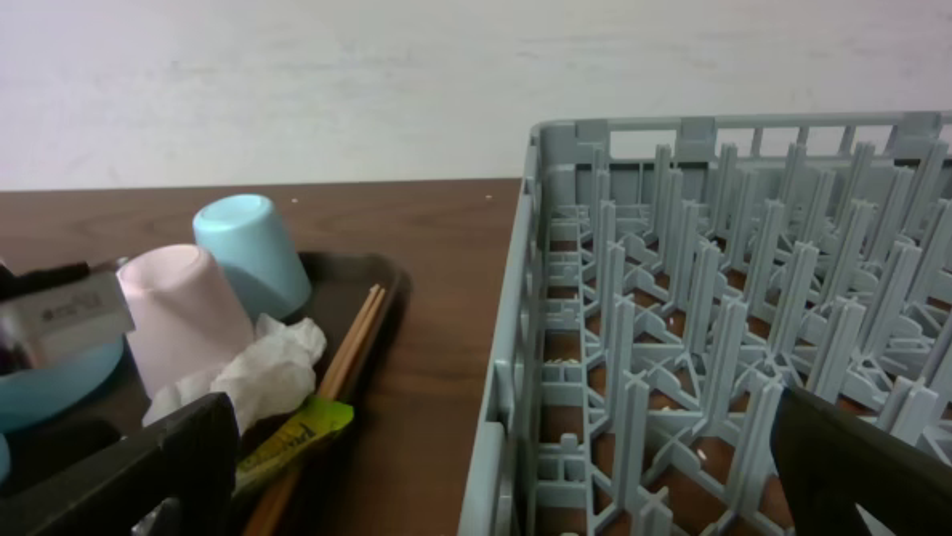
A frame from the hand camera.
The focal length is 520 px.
Input: Is the light-blue cup at x=241, y=230 sitting left or right of the fingertips?
Output: Left
Input: Is the pale pink cup at x=194, y=328 right of the gripper or left of it?
Output: Left
Input: Estimate how far the light-blue bowl at x=40, y=392 sits to the left or right of the gripper tips. I need it in m.
Output: Left: 0.281 metres
Input: how far do the fingers have to go forward to get to the pale pink cup at x=194, y=328
I need it in m.
Output: Approximately 0.193 metres
